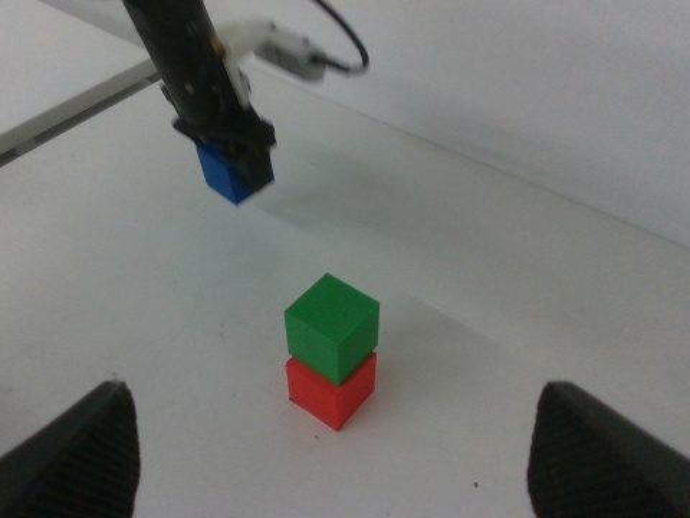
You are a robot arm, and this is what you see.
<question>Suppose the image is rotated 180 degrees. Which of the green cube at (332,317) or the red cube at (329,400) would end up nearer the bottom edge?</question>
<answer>the green cube</answer>
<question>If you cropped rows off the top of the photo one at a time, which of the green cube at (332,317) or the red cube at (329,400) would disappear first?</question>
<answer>the green cube</answer>
